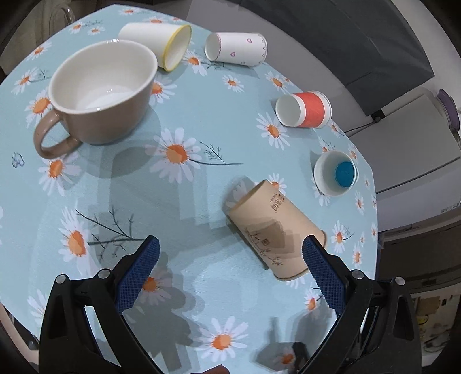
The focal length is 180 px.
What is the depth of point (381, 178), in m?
0.647
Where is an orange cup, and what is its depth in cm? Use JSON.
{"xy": [303, 109], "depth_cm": 23.5}
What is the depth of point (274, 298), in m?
0.180
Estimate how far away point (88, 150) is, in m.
0.130
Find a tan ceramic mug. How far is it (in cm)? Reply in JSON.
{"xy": [100, 90], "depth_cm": 13.2}
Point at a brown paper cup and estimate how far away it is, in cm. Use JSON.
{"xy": [274, 226], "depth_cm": 14.5}
